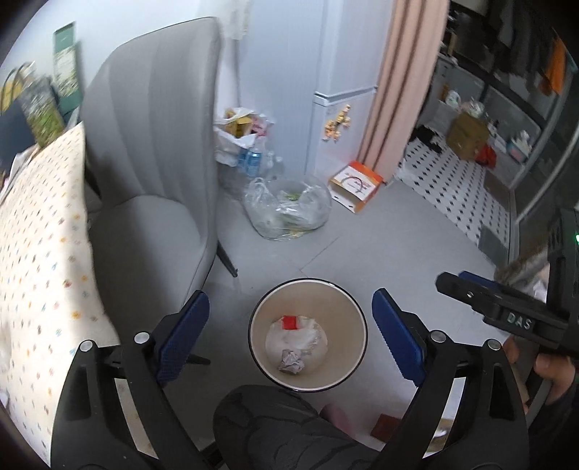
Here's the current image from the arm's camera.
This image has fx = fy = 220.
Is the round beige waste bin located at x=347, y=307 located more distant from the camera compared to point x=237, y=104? no
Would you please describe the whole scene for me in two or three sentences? This is an indoor space with a grey floor, seen from above with black gripper parts at the edges of the view. A grey upholstered seat stands beside white patterned fabric on the left, and an open round container, a clear plastic bag and an orange and white box are on the floor. Further back are a pale cabinet and a pinkish curtain, with a reflective surface on the right.
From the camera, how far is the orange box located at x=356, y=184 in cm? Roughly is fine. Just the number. 112
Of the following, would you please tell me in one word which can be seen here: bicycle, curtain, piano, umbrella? Curtain
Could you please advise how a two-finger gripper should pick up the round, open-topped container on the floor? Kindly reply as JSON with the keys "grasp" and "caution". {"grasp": "Pinch the rim from above, with one finger inside the wall and one outside", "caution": "Keep it upright so the contents do not spill"}
